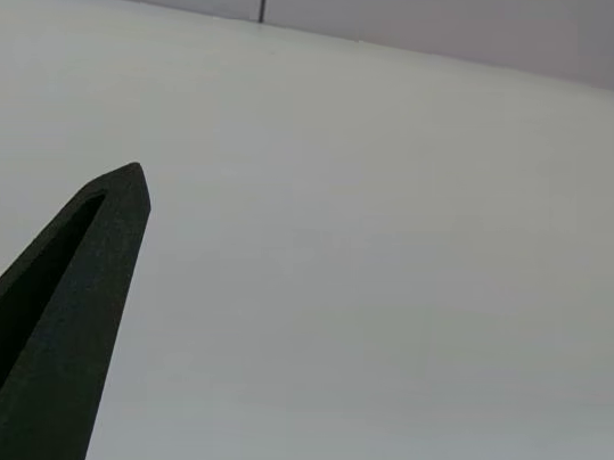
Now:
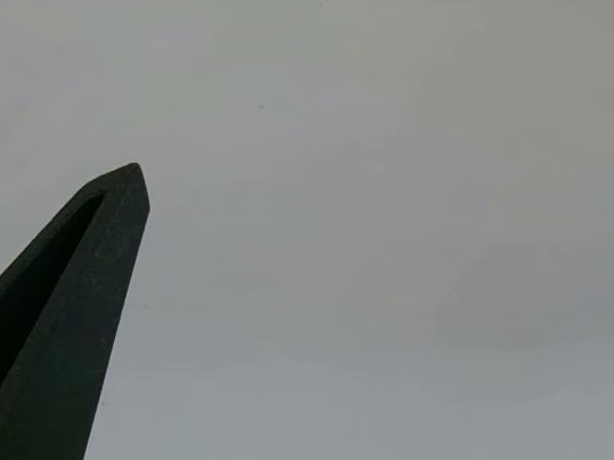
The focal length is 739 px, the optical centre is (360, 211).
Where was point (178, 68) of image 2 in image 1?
[124, 93]
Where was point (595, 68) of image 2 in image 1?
[524, 150]
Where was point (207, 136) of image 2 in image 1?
[147, 164]
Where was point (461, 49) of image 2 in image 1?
[403, 114]
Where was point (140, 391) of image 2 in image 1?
hidden
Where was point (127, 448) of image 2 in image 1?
out of view
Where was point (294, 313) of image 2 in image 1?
[215, 351]
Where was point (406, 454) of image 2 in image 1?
out of view
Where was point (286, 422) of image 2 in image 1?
out of view
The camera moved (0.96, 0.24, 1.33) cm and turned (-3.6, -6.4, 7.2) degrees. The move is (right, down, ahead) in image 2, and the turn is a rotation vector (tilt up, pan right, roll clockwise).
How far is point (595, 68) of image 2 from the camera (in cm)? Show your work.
In image 1: (524, 150)
Lens distortion: small
Without the rotation = (524, 150) rotated by (3.6, 6.4, -7.2) degrees = (602, 74)
Disparity in x = 602 - 595 = 7 px, too small to triangulate
Depth by eye ~ 55.6 cm
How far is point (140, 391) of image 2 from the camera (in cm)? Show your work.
In image 1: hidden, so can't triangulate
Depth by eye ~ 33.9 cm
